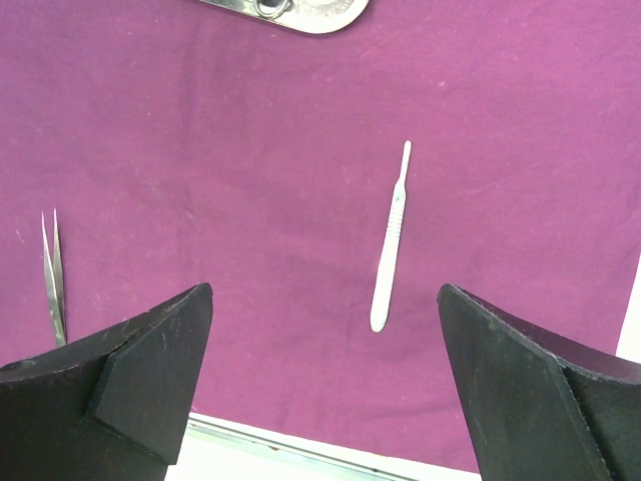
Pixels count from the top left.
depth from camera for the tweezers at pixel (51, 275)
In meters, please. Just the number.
0.339
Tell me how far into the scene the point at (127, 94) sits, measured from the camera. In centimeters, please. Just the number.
29.5
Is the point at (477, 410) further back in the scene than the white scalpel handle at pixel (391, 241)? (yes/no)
no
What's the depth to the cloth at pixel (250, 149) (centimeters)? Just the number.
28.4
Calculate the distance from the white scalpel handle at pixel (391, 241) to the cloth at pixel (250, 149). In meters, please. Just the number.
0.120
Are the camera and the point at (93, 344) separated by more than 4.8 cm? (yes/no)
yes
